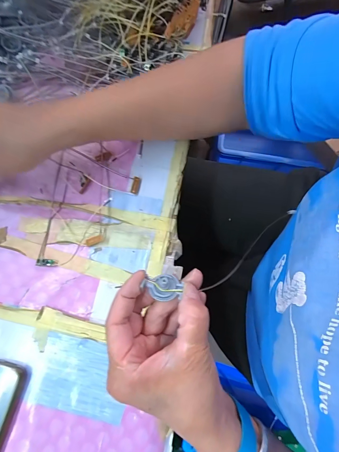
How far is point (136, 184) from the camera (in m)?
0.335
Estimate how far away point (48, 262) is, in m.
0.298
